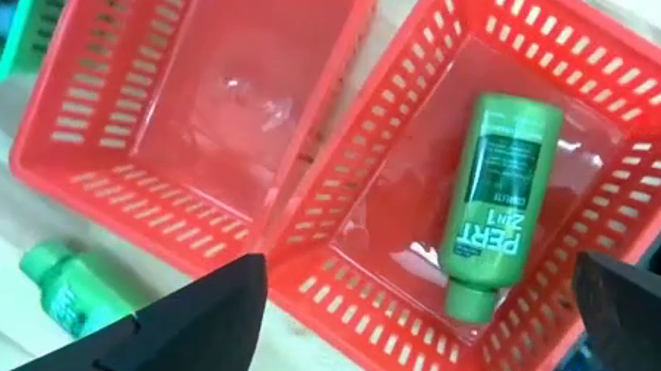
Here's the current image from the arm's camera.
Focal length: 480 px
Input: Does hugging the right side of the frame give more or less clearance from the green bottle at column 496, row 208 than hugging the left side? Format: JSON
Output: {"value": "less"}
Input: Is the green bottle at column 496, row 208 more or less of a hazard to an arm working on the right side of the view than to one on the left? Format: JSON
Output: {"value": "more"}
